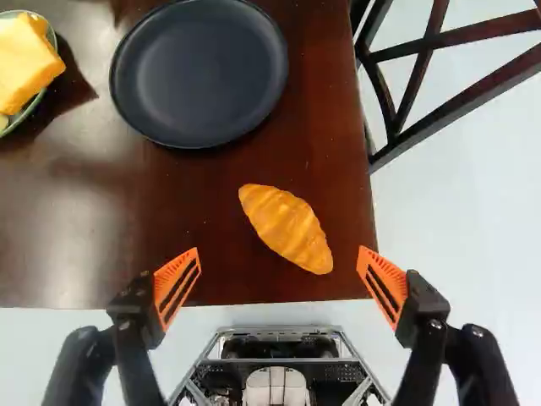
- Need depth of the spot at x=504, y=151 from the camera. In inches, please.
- 40.9 inches
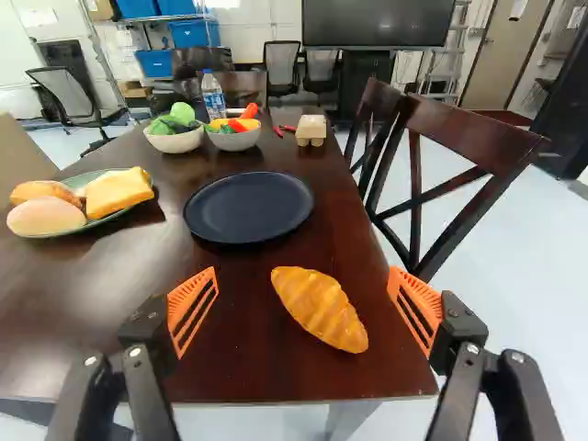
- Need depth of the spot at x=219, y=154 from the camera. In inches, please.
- 26.1 inches
